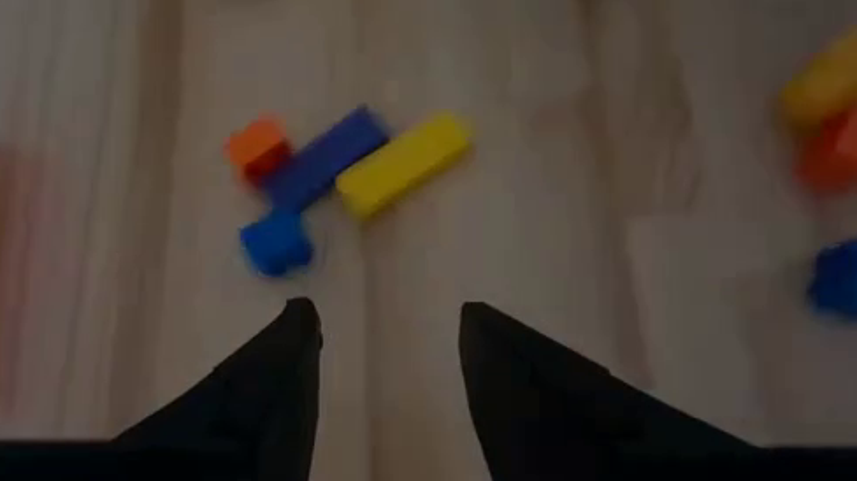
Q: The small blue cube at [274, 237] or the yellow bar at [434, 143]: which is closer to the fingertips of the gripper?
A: The small blue cube
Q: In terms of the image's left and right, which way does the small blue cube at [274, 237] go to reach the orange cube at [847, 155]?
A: Right
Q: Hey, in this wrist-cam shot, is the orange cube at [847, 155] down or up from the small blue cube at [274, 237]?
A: Up
